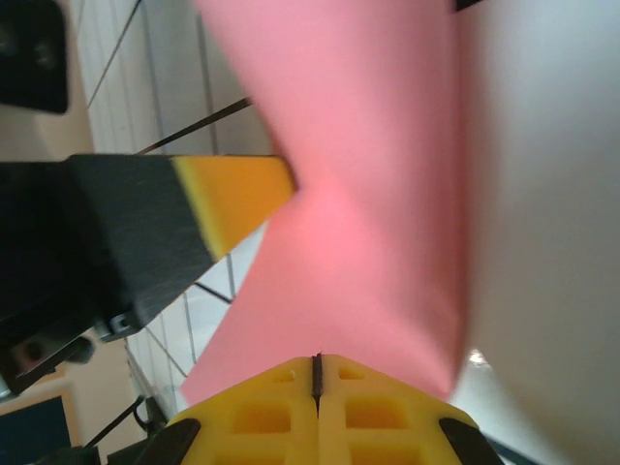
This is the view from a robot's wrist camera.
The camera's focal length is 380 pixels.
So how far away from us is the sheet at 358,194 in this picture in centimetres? 11.3 cm
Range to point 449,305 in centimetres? 9.4 cm
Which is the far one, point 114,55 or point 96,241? Point 114,55
